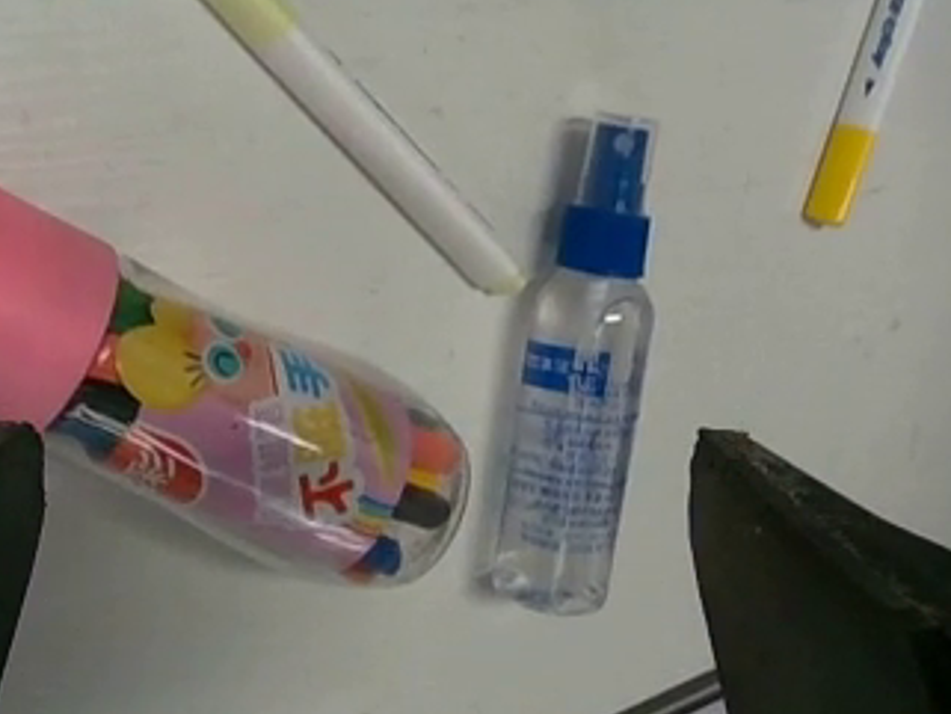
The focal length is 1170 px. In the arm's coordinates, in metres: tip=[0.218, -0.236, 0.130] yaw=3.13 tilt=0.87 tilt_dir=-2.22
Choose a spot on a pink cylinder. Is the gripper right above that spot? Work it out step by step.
Pink cylinder: at (188, 404)
Spot straight below the gripper: (125, 338)
Gap right in the image: about 0.011 m
Gap up in the image: about -0.014 m
Image right, in the arm's axes = (cos(yaw), sin(yaw)) = (cos(3.13), sin(3.13)) = (-1.000, 0.012)
Image up, in the arm's axes = (-sin(yaw), cos(yaw)) = (-0.012, -1.000)
Move = gap right * image right + gap up * image up = 0.011 * (-1.000, 0.012) + (-0.014) * (-0.012, -1.000) = (-0.011, 0.014) m
Target = tip + move = (0.218, -0.236) + (-0.011, 0.014) = (0.207, -0.222) m
Distance to move = sqrt((-0.011)^2 + 0.014^2) = 0.018 m
Lined up (within 0.02 m)? 0.018 < 0.02, so yes
